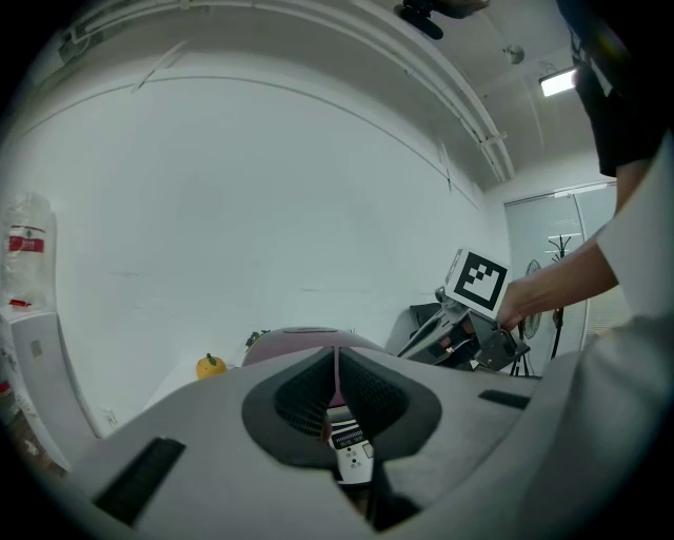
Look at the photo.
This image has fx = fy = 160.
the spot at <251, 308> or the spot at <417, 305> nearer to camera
spot at <251, 308>
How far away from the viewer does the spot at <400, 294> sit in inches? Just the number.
34.0
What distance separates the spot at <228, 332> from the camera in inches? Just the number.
19.2
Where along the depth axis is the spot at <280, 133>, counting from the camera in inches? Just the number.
23.5
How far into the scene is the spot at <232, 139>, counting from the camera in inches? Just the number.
19.7
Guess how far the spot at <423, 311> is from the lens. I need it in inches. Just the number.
32.0
